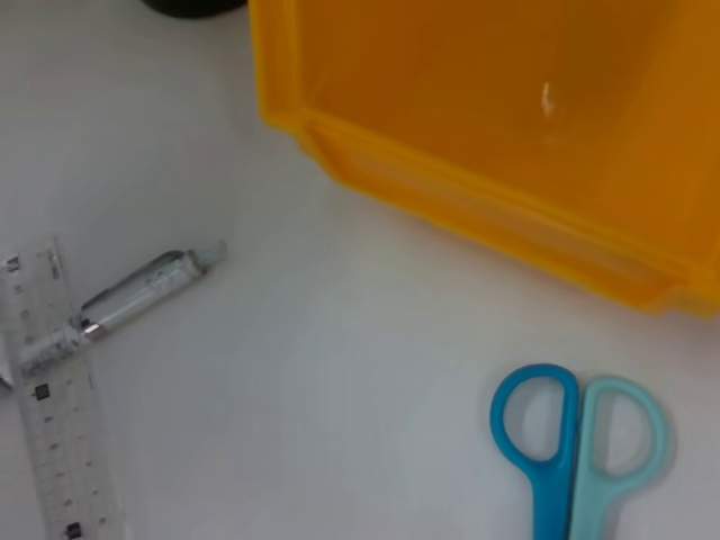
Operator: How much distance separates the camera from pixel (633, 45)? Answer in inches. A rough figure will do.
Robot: 10 inches
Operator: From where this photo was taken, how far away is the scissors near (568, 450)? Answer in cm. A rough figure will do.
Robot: 21 centimetres
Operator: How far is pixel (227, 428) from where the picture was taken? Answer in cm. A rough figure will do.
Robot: 24 centimetres
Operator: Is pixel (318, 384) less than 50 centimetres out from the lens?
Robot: Yes
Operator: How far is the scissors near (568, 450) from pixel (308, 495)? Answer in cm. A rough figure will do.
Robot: 9 centimetres
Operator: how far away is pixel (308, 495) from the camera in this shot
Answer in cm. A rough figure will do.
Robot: 23 centimetres
